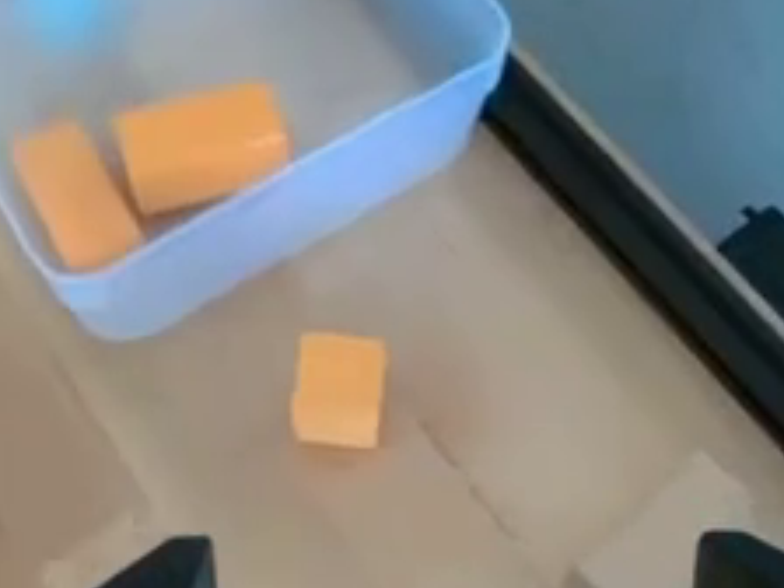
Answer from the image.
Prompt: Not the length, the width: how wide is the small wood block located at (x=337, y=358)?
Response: ~30 mm

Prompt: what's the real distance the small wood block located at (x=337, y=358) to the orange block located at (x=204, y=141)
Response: ~105 mm

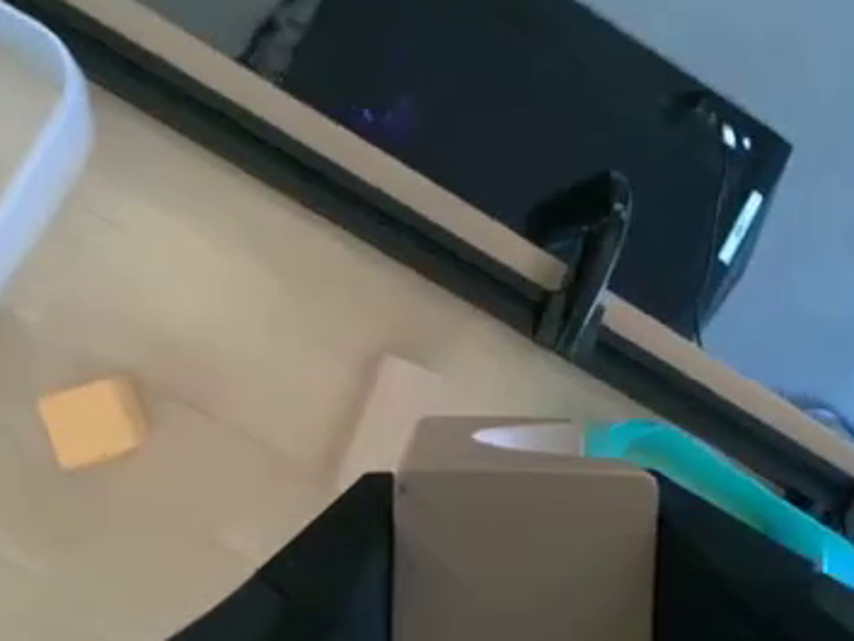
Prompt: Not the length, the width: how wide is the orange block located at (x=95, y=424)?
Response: ~36 mm

